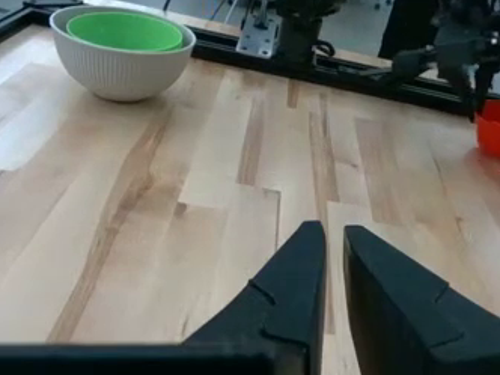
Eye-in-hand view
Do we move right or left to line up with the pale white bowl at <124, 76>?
left

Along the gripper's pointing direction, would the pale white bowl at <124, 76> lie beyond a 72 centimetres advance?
no

